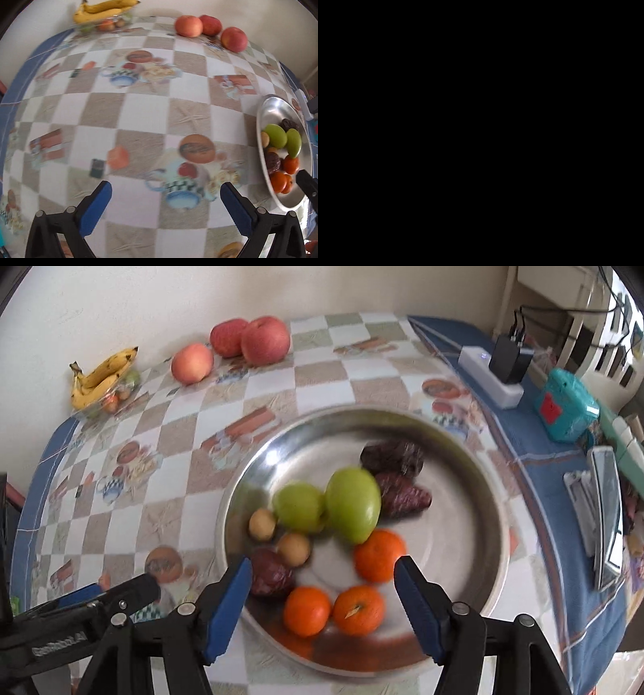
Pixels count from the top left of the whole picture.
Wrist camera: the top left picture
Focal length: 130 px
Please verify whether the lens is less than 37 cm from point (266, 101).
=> yes
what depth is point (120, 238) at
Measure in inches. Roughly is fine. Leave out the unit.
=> 4
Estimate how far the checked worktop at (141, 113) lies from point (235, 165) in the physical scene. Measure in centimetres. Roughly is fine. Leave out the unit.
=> 15
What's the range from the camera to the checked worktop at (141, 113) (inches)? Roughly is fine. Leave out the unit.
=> 7
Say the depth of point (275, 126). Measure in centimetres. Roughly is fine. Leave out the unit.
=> 16
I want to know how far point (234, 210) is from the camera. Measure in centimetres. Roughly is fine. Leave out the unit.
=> 7
